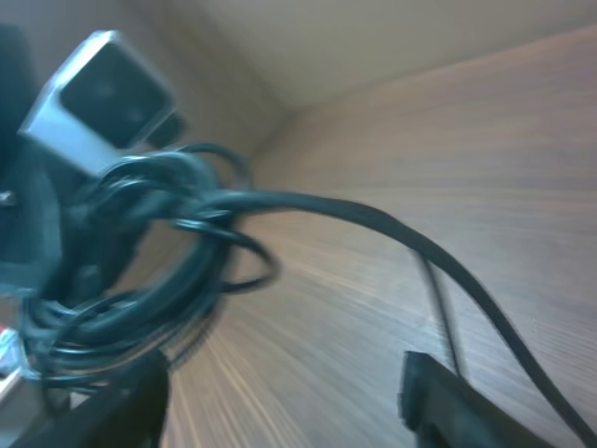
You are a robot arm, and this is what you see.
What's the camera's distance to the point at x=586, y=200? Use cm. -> The camera is 30.0 cm from the point at x=586, y=200.
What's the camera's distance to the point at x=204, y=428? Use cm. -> The camera is 42.7 cm from the point at x=204, y=428.
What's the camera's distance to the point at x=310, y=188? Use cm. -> The camera is 64.3 cm from the point at x=310, y=188.
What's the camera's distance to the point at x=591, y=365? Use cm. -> The camera is 23.1 cm from the point at x=591, y=365.
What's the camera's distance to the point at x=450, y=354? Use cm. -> The camera is 29.2 cm from the point at x=450, y=354.
